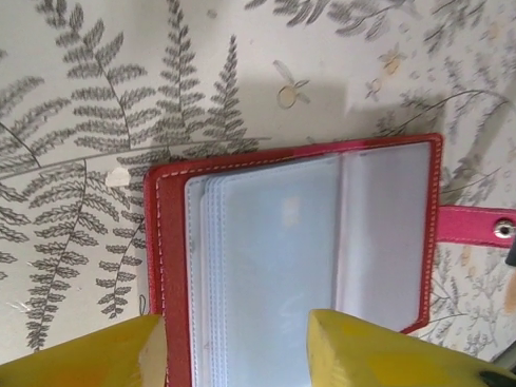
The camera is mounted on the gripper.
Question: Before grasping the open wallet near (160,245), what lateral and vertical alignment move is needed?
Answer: That's 2 centimetres to the left and 0 centimetres up.

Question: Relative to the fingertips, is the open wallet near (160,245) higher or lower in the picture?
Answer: In the picture, the open wallet near (160,245) appears higher than the fingertips.

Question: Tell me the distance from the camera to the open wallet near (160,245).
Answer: Roughly 12 centimetres.

